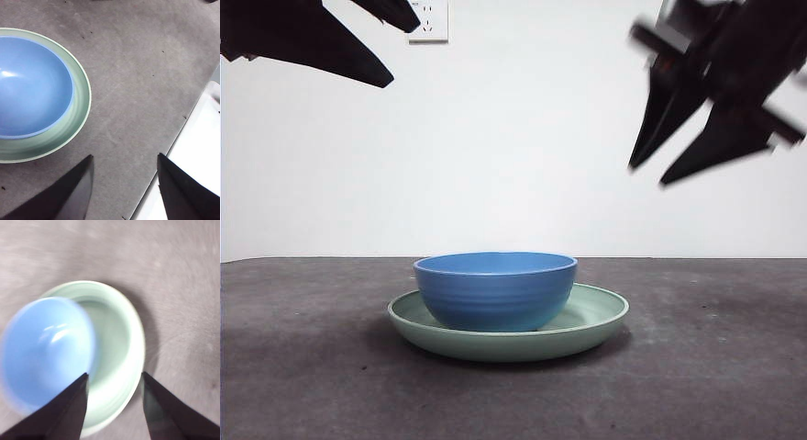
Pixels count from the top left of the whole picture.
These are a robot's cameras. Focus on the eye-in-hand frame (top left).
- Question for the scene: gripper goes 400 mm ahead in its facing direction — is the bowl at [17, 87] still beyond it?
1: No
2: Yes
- 1
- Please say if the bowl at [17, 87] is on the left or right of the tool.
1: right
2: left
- 2
